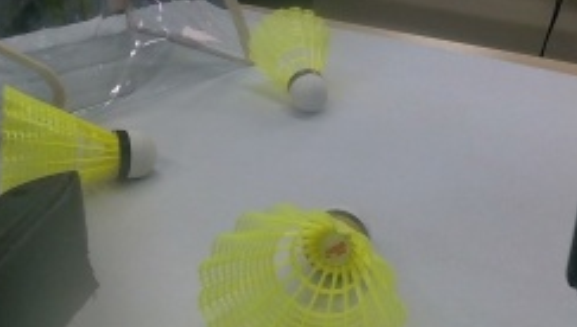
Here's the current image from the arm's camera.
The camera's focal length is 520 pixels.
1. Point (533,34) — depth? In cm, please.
156.7 cm
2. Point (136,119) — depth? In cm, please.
35.9 cm
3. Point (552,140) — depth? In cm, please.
31.9 cm
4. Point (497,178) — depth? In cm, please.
28.0 cm
